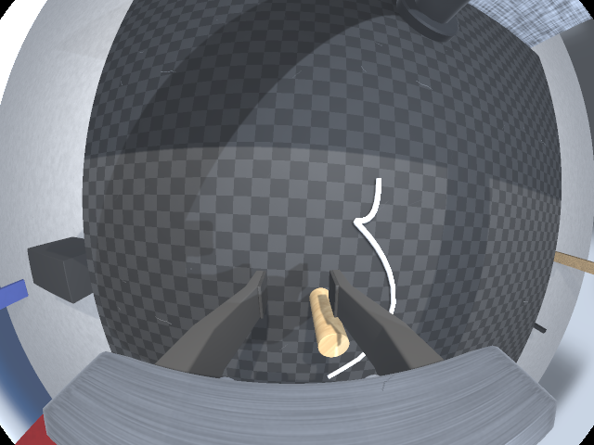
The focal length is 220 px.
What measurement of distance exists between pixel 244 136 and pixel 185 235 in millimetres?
111

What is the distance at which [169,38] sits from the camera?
0.172 metres

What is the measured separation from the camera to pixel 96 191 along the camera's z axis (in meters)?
0.192

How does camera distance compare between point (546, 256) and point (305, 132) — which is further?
point (546, 256)

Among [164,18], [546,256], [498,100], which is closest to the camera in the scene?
[164,18]

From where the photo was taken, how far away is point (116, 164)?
0.190m

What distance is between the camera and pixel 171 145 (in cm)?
19.0

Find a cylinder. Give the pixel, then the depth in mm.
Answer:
(327, 325), 145 mm

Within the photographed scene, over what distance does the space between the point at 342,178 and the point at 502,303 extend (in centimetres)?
32.5

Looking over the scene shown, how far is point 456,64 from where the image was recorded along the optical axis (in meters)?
0.184

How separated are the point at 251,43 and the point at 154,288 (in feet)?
0.941

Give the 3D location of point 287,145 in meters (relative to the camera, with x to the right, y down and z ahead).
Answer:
(-0.009, -0.070, 0.194)

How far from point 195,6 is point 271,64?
6.10 inches

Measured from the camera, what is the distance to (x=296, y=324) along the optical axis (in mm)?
216

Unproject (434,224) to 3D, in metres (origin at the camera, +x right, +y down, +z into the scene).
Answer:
(0.146, 0.002, 0.207)

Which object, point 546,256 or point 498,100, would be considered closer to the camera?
point 498,100

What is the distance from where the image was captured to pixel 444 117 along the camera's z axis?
19.3 cm

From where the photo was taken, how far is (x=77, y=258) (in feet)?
2.270
